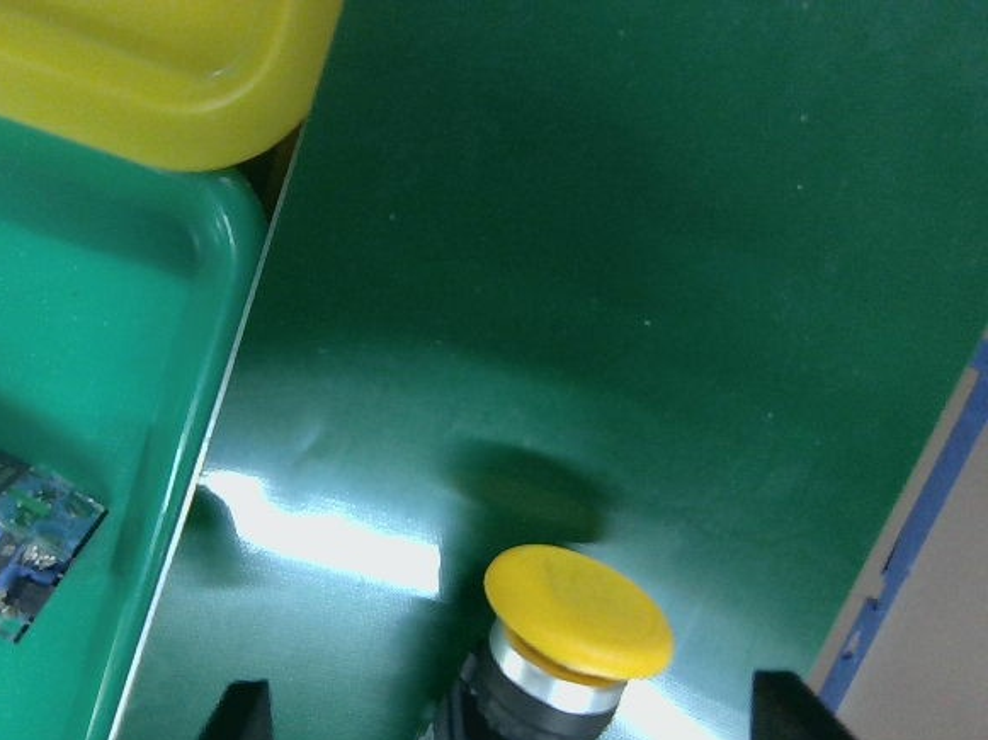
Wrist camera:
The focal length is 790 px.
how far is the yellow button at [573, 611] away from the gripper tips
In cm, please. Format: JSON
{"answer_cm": 2.4}
